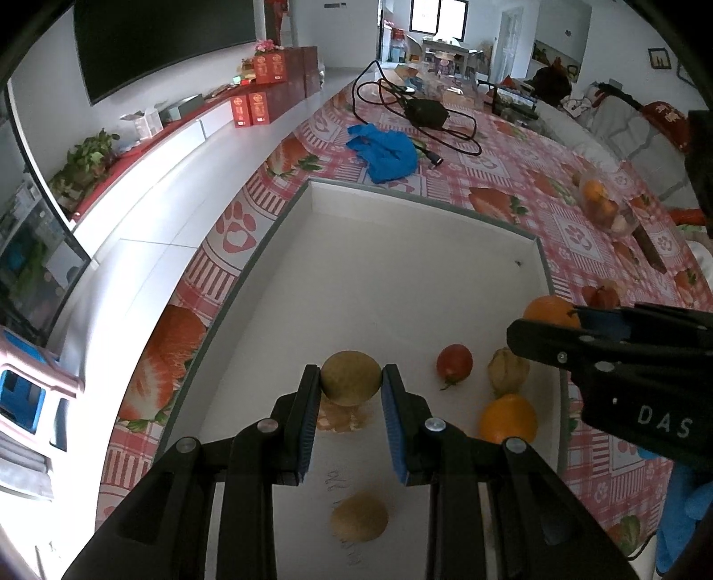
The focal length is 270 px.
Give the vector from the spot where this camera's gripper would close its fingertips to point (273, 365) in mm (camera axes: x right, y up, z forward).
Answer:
(-47, -3, 31)

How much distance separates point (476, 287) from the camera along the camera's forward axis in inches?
7.81

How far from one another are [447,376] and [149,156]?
168.7cm

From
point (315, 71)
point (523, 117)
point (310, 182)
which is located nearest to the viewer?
point (310, 182)

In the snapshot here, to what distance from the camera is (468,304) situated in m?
0.189

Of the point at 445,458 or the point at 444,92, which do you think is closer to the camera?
the point at 445,458

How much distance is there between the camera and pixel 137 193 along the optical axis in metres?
1.066

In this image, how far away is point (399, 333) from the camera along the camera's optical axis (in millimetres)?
176

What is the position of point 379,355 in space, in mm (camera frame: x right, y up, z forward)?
(19, -31, 167)

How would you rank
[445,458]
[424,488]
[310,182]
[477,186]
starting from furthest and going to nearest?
[477,186]
[310,182]
[424,488]
[445,458]

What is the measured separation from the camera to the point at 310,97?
7.006 feet

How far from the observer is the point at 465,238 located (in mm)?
219

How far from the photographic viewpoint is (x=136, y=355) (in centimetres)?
71.2

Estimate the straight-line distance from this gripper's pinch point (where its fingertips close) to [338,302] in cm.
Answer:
6.8

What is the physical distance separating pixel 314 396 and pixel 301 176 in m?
0.247

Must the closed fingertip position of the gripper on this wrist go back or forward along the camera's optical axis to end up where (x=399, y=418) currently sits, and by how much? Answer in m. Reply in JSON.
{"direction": "back", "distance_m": 0.047}

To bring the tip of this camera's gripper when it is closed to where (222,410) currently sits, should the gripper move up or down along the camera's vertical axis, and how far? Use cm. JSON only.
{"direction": "down", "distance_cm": 2.9}

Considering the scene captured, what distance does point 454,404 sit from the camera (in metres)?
0.149

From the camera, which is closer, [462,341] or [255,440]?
[255,440]

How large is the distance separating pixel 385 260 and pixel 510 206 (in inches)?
7.50

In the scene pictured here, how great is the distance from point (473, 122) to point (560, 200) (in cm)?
28.0

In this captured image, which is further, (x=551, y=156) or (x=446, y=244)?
(x=551, y=156)

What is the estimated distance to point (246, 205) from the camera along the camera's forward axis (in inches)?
8.40

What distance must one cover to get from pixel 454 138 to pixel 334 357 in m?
0.440

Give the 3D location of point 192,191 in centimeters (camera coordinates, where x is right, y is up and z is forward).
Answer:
(-82.3, 58.9, 117.5)

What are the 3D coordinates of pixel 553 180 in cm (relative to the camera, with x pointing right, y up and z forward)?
(34.2, 20.7, 33.0)

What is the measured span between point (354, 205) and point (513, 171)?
285mm
